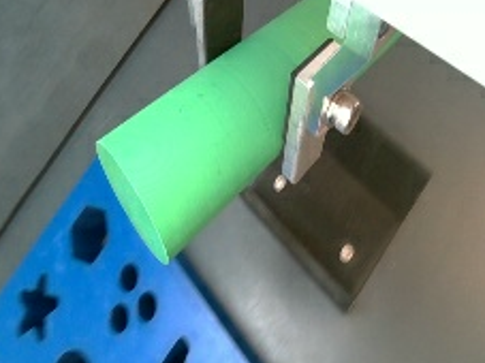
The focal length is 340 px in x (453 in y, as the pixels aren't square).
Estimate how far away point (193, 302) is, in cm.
26.9
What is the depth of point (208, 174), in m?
0.118
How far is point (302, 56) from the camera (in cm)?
14.4
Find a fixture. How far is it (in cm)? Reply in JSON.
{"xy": [353, 212], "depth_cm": 29.4}
